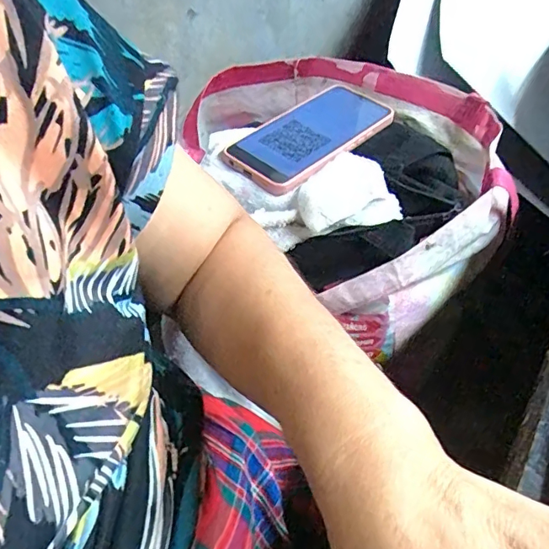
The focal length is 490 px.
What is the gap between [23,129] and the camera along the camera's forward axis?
19.2cm

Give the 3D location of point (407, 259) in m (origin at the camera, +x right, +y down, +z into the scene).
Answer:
(0.102, -0.011, 0.380)

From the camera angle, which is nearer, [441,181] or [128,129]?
[128,129]

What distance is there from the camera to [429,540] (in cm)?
15.2

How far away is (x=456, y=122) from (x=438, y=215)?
15.6 centimetres

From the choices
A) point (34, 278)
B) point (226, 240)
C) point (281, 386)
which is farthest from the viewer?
point (226, 240)

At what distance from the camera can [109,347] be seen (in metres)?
0.232

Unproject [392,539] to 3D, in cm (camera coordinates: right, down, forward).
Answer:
(3.7, 8.2, 15.4)

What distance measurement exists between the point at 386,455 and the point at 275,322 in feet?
0.307

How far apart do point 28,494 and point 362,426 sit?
0.134 metres

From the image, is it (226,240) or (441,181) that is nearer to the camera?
(226,240)

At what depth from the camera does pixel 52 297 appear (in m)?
0.204

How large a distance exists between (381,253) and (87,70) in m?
0.245

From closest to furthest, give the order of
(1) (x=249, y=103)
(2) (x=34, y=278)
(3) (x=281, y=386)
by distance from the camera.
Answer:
1. (2) (x=34, y=278)
2. (3) (x=281, y=386)
3. (1) (x=249, y=103)

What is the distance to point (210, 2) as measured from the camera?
2.075 ft

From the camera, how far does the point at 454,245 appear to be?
15.58 inches

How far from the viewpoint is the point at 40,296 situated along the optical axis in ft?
0.658

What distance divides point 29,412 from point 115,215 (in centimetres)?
9.1

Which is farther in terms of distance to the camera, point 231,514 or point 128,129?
point 231,514

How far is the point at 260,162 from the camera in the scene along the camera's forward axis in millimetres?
436

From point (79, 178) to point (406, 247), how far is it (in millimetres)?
249

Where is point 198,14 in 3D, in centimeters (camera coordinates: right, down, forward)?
(-9.6, -32.7, 62.2)

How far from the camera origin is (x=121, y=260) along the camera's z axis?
9.47 inches
